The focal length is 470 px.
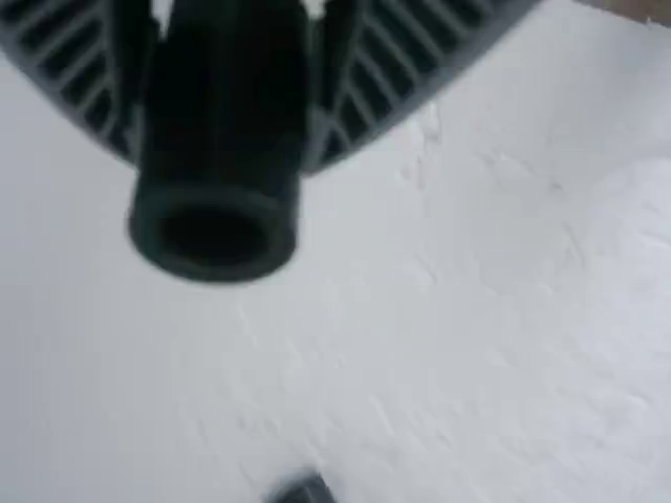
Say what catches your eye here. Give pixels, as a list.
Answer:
- black hollow cylindrical sleeve (214, 262)

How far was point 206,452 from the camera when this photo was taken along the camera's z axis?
284 millimetres
